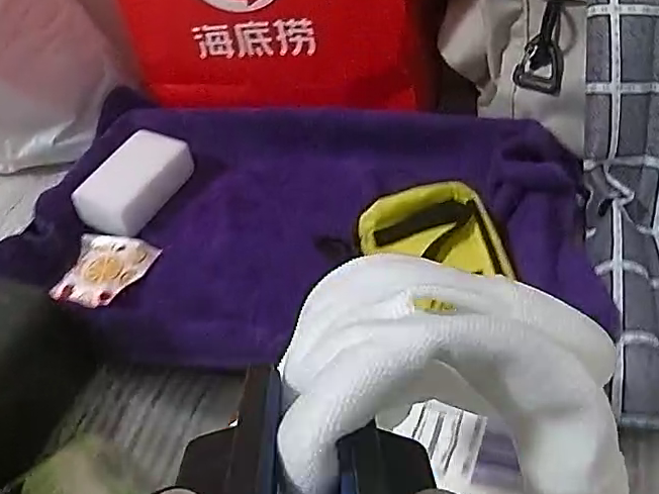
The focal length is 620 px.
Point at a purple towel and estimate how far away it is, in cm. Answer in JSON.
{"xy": [294, 196], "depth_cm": 42.8}
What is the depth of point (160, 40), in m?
0.465
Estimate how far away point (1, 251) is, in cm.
37.6
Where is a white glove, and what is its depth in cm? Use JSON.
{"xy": [456, 348], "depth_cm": 9.6}
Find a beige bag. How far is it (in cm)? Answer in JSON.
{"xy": [527, 14], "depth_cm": 38.1}
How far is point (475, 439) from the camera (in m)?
0.212
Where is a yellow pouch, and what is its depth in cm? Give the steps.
Pixel: (436, 231)
Endpoints: (365, 210), (501, 233)
Apparent span = sqrt((501 - 365)^2 + (233 - 210)^2) = 138 px
True span: about 7.8 cm
Distance = focal length * true span / apparent span = 620 * 7.8 / 138 = 35.0 cm
